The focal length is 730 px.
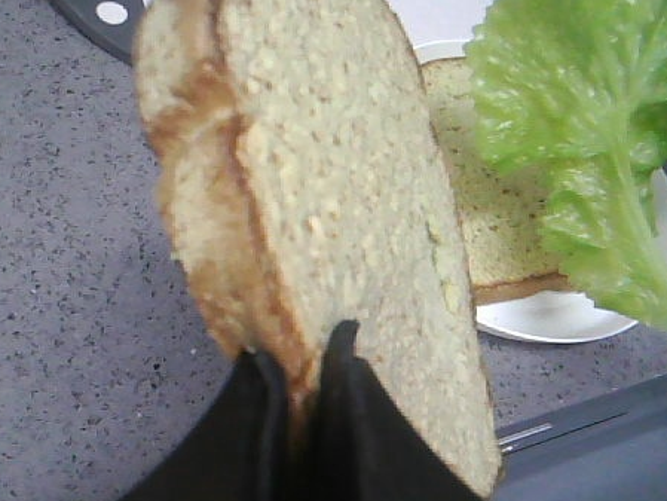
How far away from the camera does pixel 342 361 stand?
0.372 ft

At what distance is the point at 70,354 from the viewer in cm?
28.8

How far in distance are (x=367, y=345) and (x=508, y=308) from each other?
0.228 metres

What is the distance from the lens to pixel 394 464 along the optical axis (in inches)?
3.38

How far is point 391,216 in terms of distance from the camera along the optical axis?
0.521 ft

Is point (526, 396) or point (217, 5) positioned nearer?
point (217, 5)

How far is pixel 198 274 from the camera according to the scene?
116 millimetres

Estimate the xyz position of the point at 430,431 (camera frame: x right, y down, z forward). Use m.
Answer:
(0.021, 0.040, 0.161)

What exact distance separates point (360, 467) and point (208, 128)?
5.8 centimetres

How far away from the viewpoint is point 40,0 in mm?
371

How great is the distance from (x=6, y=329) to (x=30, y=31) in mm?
159

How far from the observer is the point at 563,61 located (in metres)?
0.263

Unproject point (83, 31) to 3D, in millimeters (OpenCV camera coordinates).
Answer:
(-126, -110, 364)

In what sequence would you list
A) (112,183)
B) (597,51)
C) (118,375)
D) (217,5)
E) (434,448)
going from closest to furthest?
(217,5), (434,448), (597,51), (118,375), (112,183)

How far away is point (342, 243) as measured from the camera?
136 millimetres

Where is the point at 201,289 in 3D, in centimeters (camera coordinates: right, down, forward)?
(-2.1, 0.6, 11.6)

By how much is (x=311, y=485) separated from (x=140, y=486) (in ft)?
0.130

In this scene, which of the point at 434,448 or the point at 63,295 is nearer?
the point at 434,448

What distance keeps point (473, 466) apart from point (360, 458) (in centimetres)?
10.6

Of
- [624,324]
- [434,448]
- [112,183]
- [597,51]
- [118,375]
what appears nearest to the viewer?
[434,448]

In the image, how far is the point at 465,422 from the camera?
0.601 ft

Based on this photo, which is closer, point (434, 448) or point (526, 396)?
point (434, 448)

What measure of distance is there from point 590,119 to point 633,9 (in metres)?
0.039
